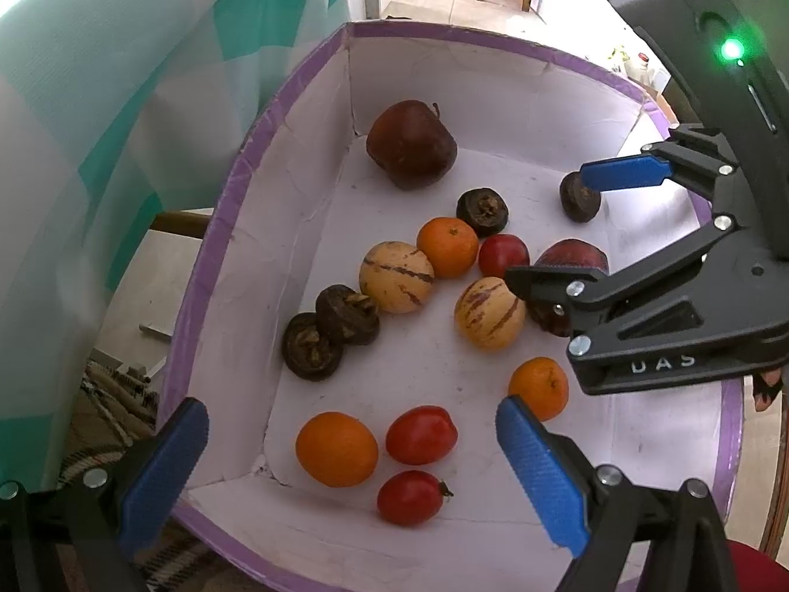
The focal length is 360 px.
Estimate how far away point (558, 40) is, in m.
1.164
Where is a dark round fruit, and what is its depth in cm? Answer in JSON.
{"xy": [346, 313], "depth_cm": 21.5}
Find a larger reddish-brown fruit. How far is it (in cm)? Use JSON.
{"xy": [408, 140], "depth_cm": 23.8}
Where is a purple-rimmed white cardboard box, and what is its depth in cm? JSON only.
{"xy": [304, 204], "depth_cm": 23.5}
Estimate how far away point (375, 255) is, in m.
0.218
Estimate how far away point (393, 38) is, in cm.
21.3
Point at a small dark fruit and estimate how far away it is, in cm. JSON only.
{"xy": [480, 207], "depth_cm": 25.0}
